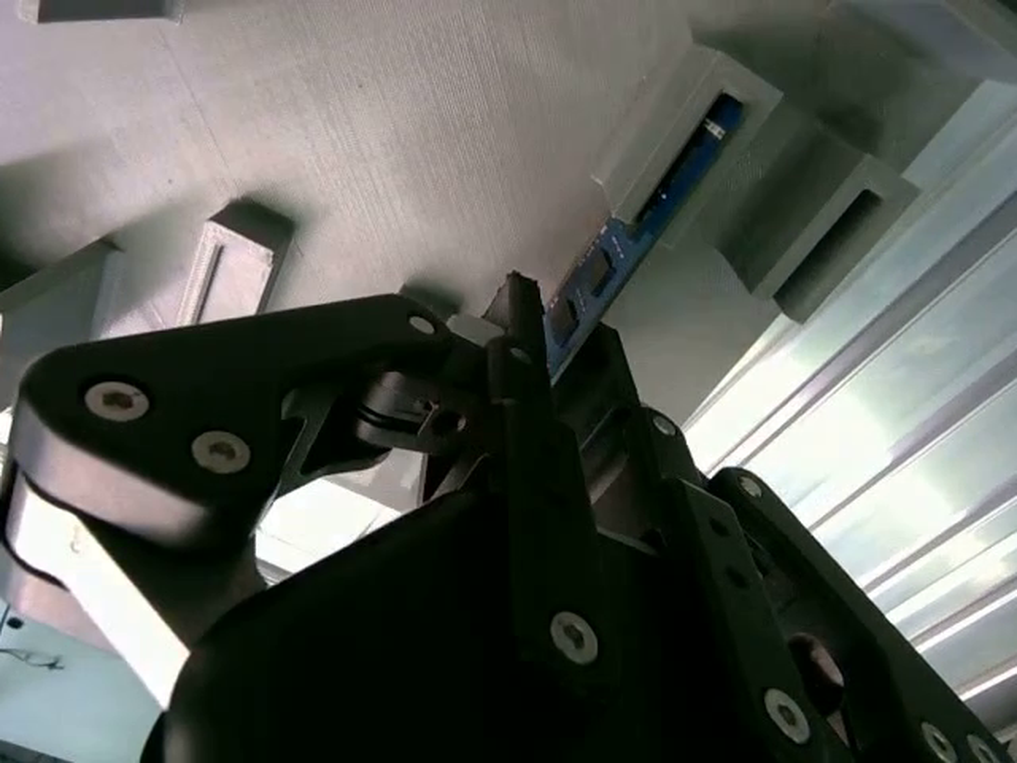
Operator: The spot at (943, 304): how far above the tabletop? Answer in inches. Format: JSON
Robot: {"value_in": 0.0}
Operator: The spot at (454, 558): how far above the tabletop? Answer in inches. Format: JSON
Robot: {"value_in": 3.9}
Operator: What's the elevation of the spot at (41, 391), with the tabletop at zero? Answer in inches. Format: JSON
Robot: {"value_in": 3.8}
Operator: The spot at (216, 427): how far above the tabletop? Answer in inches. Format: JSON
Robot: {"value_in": 3.6}
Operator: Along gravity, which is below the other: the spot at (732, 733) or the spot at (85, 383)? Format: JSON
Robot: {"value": "spot at (85, 383)"}
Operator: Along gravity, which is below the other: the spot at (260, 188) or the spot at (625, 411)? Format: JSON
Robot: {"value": "spot at (260, 188)"}
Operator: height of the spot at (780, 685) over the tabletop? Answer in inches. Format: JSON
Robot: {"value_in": 4.3}
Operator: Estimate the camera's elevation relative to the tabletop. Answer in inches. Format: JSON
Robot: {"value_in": 5.9}
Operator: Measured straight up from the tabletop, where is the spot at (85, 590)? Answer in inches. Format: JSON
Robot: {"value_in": 4.2}
